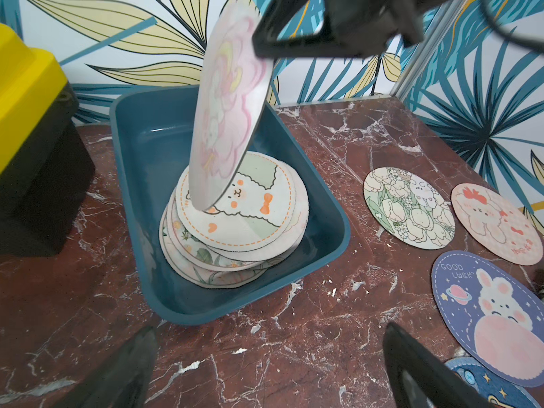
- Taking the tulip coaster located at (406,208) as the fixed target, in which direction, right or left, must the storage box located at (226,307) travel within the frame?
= right
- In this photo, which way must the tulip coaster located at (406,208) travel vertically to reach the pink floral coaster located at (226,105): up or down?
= up
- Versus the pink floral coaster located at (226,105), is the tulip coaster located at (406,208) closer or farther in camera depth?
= farther
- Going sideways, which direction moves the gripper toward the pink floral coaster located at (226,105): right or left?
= left
